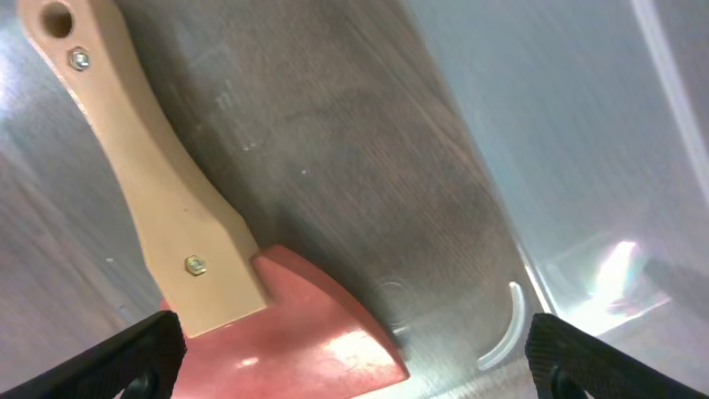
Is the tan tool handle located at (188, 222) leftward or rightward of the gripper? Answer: That's left.
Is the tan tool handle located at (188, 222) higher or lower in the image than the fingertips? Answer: In the image, the tan tool handle located at (188, 222) appears higher than the fingertips.
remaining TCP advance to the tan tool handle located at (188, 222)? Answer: 3 cm.
